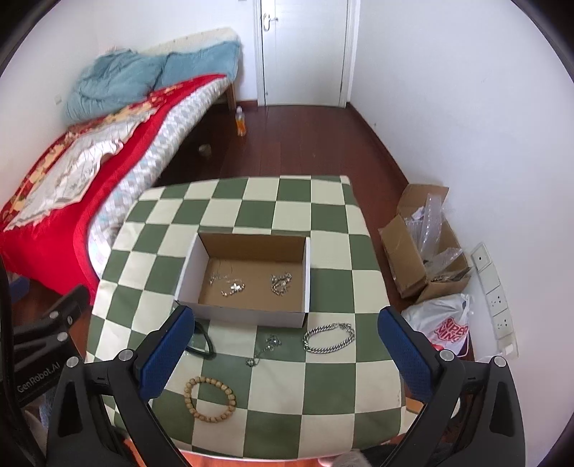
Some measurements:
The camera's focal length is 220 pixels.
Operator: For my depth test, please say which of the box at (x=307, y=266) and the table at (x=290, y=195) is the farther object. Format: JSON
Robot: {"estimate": "table"}
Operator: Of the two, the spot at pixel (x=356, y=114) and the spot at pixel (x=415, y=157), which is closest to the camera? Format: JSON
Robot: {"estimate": "spot at pixel (x=415, y=157)"}
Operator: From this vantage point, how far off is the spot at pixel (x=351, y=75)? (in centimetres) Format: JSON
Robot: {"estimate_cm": 171.4}
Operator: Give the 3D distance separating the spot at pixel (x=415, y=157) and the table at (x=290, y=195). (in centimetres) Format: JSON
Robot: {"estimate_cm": 95.5}
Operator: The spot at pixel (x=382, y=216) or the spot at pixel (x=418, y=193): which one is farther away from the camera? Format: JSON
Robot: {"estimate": "spot at pixel (x=382, y=216)"}
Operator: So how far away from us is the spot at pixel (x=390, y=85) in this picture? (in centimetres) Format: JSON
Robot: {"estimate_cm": 108.4}
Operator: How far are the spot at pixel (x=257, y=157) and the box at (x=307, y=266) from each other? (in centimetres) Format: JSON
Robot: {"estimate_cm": 125.4}
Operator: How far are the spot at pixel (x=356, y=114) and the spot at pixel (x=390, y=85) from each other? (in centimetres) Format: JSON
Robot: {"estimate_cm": 76.7}
